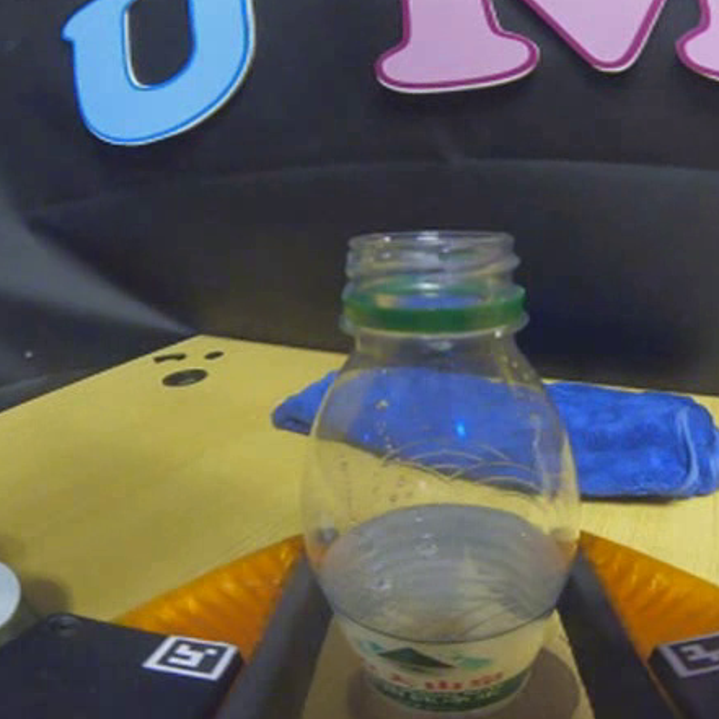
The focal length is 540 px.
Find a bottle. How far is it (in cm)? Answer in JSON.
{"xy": [442, 465], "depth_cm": 9.8}
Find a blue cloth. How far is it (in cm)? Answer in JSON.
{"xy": [644, 436], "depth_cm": 33.0}
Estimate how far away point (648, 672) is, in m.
0.07
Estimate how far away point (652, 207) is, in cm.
38.1
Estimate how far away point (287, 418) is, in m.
0.44
